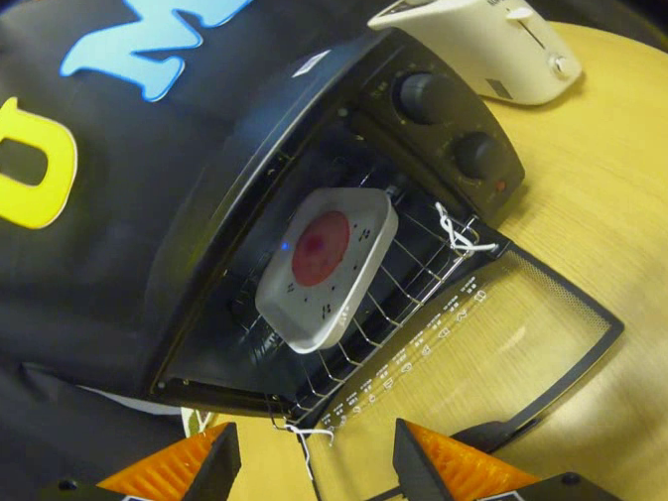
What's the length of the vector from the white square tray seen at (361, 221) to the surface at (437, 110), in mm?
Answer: I get 131 mm.
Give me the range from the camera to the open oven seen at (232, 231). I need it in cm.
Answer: Roughly 16.8 cm from the viewpoint.
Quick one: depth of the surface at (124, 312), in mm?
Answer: Estimated at 648 mm.
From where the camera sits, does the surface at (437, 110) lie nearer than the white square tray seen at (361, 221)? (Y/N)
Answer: Y
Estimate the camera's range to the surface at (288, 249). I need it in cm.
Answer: Around 34.6 cm.
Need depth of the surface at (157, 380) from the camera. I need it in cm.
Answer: About 18.8 cm from the camera.
